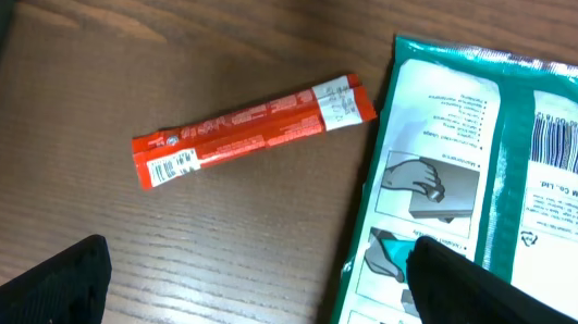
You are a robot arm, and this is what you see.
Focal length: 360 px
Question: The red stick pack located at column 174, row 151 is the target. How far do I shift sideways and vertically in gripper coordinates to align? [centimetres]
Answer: In the gripper's frame, pointing the fingers straight at the red stick pack located at column 174, row 151 calls for a shift of 5.2cm left and 4.1cm down.

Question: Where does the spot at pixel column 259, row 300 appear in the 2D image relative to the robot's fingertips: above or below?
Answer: The spot at pixel column 259, row 300 appears below the robot's fingertips in the 2D image.

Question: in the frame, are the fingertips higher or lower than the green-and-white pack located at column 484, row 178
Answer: In the frame, the fingertips appear lower than the green-and-white pack located at column 484, row 178.

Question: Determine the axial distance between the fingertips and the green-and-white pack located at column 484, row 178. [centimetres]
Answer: The green-and-white pack located at column 484, row 178 lies ahead of the gripper tips, along the gripper axis, by 9.6cm.

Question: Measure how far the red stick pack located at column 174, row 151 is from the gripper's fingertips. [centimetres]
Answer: Measured at the fingertips, my distance to the red stick pack located at column 174, row 151 is 14.5cm.

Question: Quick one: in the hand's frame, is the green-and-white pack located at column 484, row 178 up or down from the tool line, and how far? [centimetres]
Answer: The TCP, moving up or down in the end effector's frame to center on the green-and-white pack located at column 484, row 178, needs to go 3.9cm down.

